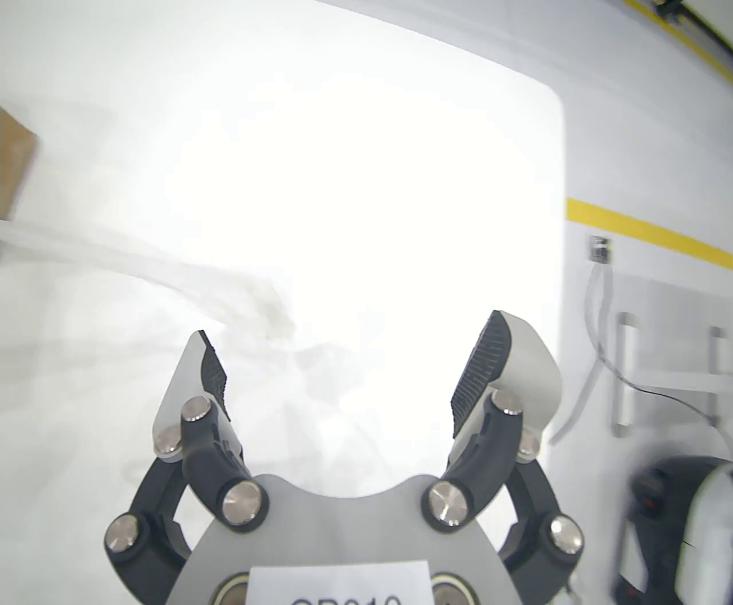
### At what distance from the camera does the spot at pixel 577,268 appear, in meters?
1.057 m.

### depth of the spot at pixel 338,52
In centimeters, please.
26.7 cm.

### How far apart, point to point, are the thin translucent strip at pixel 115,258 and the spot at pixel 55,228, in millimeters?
58 mm.

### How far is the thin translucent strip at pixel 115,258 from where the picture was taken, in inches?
8.7 in.

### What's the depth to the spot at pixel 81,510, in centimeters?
19.6 cm.

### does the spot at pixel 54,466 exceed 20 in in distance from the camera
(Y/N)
N.

